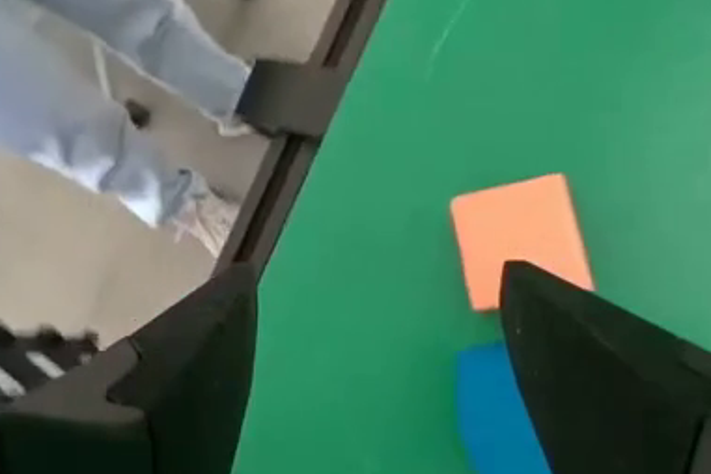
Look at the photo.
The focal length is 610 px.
**Suppose I mirror this picture across its horizontal axis. Would the blue block at (499, 400) then appear on the left or right?**
Right.

**If rows were numbered upward starting from the bottom edge, which of the salmon block at (521, 239) or the blue block at (499, 400) would be in a higher-numbered row?**
The salmon block.

**Going from the bottom of the image toward the top, which do you get to later: the salmon block at (521, 239) or the blue block at (499, 400)?**
The salmon block.

**Sorting the image centre and the blue block at (499, 400) by x ascending, which comes first, the centre or the object?**
The centre.

